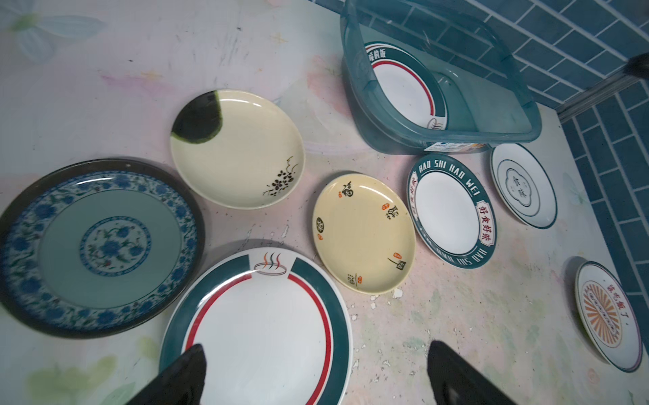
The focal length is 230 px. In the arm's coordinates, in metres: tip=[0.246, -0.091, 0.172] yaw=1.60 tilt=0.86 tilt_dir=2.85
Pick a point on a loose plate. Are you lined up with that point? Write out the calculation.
Loose plate: at (263, 323)
Going straight down, the gripper lands at: (263, 319)
Gap right in the picture ≈ 0.001 m
Gap up in the picture ≈ -0.003 m
Picture right, in the arm's axes = (cos(yaw), sin(yaw)) = (cos(1.60), sin(1.60)) = (-0.029, 1.000)
Picture up, in the arm's axes = (-sin(yaw), cos(yaw)) = (-1.000, -0.029)
Move = gap right · picture right + gap up · picture up = 0.001 · (-0.029, 1.000) + (-0.003) · (-1.000, -0.029) = (0.003, 0.001) m
Goal = tip + move = (0.246, -0.091) + (0.003, 0.001) = (0.249, -0.090) m
Distance to move = √(0.003² + 0.001²) = 0.003 m
Lined up (within 0.02 m)? 0.003 < 0.02, so yes
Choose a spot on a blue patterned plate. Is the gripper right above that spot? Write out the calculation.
Blue patterned plate: at (101, 245)
Going straight down, the gripper lands at: (263, 319)
Gap right in the picture ≈ -0.152 m
Gap up in the picture ≈ 0.064 m
Picture right, in the arm's axes = (cos(yaw), sin(yaw)) = (cos(1.60), sin(1.60)) = (-0.029, 1.000)
Picture up, in the arm's axes = (-sin(yaw), cos(yaw)) = (-1.000, -0.029)
Move = gap right · picture right + gap up · picture up = -0.152 · (-0.029, 1.000) + 0.064 · (-1.000, -0.029) = (-0.060, -0.154) m
Goal = tip + move = (0.246, -0.091) + (-0.060, -0.154) = (0.186, -0.245) m
Distance to move = √((-0.060)² + (-0.154)²) = 0.165 m
Lined up (within 0.02 m)? 0.165 ≥ 0.02, so no
